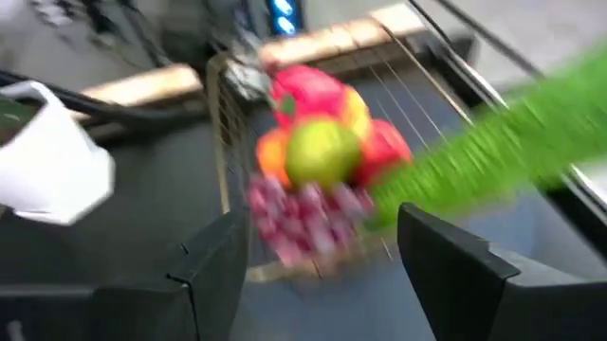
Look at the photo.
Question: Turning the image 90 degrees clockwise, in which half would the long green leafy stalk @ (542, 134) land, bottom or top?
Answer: bottom

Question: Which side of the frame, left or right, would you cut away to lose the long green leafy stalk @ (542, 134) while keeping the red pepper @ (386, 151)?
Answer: right

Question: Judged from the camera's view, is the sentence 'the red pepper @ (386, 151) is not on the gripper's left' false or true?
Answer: true

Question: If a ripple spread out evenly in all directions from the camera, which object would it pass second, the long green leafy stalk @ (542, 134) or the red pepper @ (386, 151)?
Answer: the red pepper

